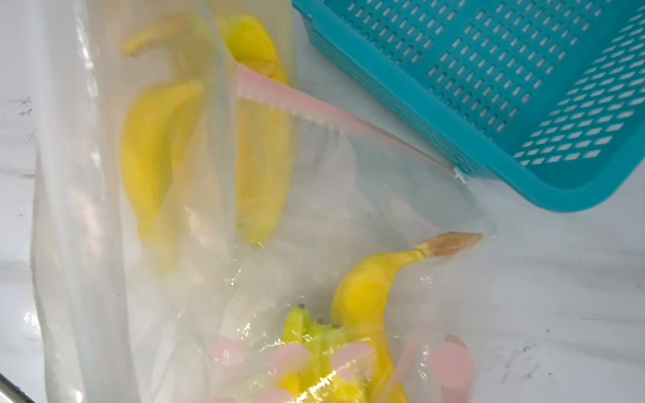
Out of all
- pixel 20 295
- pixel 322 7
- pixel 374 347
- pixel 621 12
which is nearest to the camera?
pixel 374 347

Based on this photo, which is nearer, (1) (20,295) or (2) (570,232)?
(1) (20,295)

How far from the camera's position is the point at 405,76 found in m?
0.299

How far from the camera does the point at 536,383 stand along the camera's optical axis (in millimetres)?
388

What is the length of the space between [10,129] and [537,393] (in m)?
0.515

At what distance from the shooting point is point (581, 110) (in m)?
0.382

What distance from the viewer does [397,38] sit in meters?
0.412

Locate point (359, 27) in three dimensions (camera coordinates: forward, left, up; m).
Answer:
(0.409, -0.027, 0.144)

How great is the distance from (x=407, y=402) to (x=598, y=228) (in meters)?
0.230

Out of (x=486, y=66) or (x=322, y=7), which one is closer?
(x=322, y=7)

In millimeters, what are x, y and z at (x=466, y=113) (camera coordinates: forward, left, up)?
(411, -115, 68)

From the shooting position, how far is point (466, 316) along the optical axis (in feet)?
1.271

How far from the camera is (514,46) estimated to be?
1.399ft

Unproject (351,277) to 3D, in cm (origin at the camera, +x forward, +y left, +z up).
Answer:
(30.2, -1.7, -5.0)

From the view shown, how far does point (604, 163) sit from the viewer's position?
31.1 centimetres

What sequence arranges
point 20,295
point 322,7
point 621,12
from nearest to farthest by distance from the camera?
point 322,7 → point 20,295 → point 621,12

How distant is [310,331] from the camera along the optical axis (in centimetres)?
27.0

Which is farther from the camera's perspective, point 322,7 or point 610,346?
point 610,346

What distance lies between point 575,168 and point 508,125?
9.6 centimetres

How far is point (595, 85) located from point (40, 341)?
19.73 inches

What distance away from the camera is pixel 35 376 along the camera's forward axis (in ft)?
1.042

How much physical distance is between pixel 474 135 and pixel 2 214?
1.297ft

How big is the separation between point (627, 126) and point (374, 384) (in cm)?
21.9
